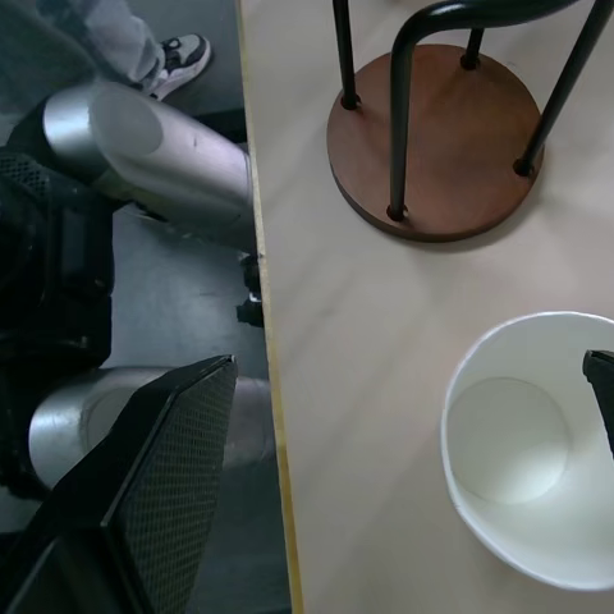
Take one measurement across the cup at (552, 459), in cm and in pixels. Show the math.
Real span ≈ 7.5 cm
Edge pixels: (546, 583), (561, 312)
Span in the image = √((561 − 546)² + (583 − 312)²) = 271 px
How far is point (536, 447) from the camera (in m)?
0.221
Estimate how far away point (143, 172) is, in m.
0.406
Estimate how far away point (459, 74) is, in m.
0.259
